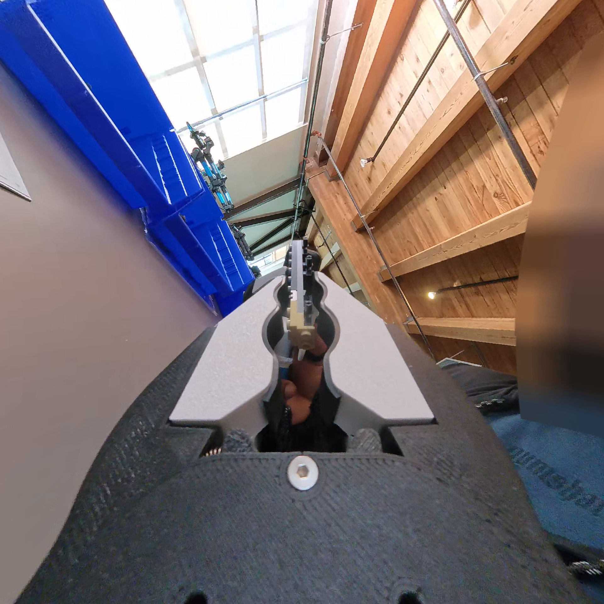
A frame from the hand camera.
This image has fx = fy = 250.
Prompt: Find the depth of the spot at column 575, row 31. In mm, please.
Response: Roughly 1673 millimeters.

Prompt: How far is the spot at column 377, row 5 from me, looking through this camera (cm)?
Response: Roughly 254.2 centimeters.

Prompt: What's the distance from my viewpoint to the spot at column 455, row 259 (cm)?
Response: Roughly 366.2 centimeters.

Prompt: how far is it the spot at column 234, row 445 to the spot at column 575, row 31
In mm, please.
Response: Roughly 3040 millimeters.

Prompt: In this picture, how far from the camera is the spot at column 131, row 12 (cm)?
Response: Roughly 211.3 centimeters.

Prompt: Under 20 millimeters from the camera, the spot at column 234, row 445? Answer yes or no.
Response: No.

